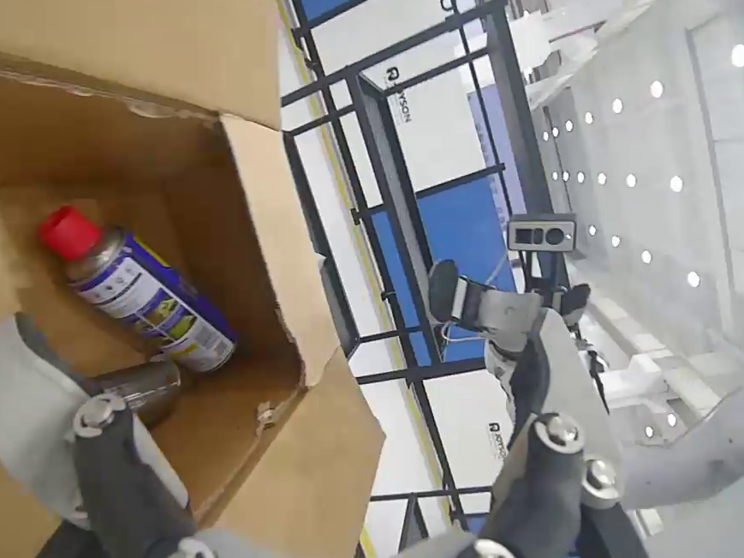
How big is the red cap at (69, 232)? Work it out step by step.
Actual size ≈ 3.5 cm
Edges: (49, 216), (89, 249)
Apparent size = sqrt((89 - 49)^2 + (249 - 216)^2) = 52 px
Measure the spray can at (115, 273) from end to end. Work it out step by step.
Actual size ≈ 19.5 cm
Edges: (49, 216), (222, 365)
Apparent size = sqrt((222 - 49)^2 + (365 - 216)^2) = 228 px
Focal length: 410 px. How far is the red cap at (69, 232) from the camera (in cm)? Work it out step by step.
Depth = focal length * actual size / apparent size = 410 * 3.5 / 52 = 27.6 cm
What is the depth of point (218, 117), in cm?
31.5
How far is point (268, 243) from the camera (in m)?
0.34
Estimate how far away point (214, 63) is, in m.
0.30
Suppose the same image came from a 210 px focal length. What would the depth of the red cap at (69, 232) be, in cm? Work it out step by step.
Depth = focal length * actual size / apparent size = 210 * 3.5 / 52 = 14.1 cm
